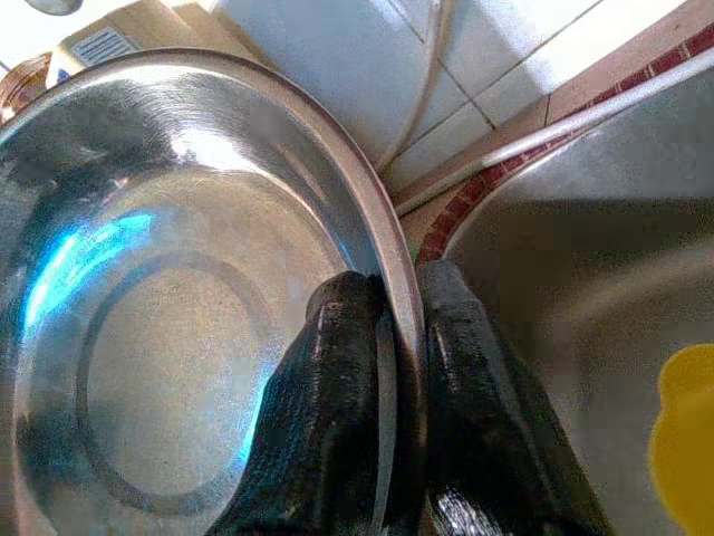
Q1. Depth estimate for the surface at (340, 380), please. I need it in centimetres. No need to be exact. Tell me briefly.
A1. Along the camera's viewing axis, the surface at (340, 380) is 6 centimetres out.

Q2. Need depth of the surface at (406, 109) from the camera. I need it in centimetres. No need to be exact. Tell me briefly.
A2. From where the picture was taken, the surface at (406, 109) is about 43 centimetres away.

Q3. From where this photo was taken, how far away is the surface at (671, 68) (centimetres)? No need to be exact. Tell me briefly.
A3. In camera coordinates, the surface at (671, 68) has a depth of 27 centimetres.

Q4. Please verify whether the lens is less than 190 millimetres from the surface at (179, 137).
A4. Yes

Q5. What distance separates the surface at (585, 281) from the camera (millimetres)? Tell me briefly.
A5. In camera coordinates, the surface at (585, 281) has a depth of 359 millimetres.

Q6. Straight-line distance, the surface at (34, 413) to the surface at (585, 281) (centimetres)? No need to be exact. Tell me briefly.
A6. The real-world distance between the surface at (34, 413) and the surface at (585, 281) is approximately 36 centimetres.

